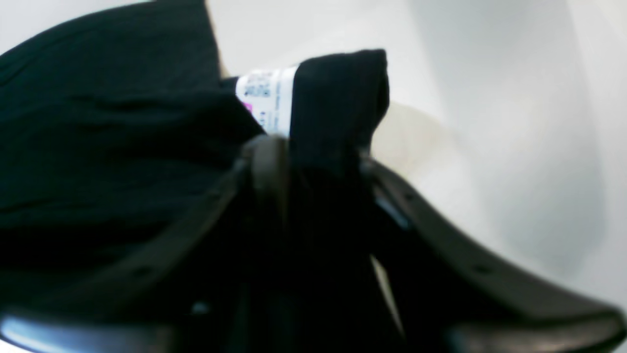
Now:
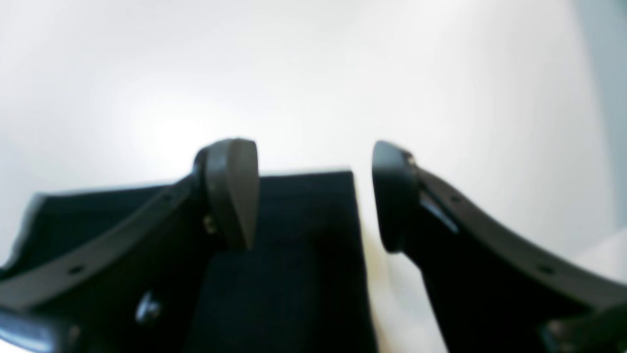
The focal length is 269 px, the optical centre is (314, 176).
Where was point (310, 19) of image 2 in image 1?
out of view
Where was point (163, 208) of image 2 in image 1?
on the gripper
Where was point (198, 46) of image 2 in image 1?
out of view
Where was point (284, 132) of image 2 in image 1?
out of view
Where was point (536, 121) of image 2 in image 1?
out of view
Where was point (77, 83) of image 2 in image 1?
out of view
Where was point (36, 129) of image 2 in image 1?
out of view
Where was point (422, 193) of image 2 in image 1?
on the gripper
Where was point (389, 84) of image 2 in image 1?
out of view
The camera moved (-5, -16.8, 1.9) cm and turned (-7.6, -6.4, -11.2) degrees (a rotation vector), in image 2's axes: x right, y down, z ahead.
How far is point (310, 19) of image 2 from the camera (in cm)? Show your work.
Match in image 1: out of view, so can't triangulate
Depth ≈ 20.9 cm
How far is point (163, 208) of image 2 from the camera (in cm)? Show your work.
Match in image 1: it moves with the camera, so can't triangulate
Depth ≈ 7.4 cm
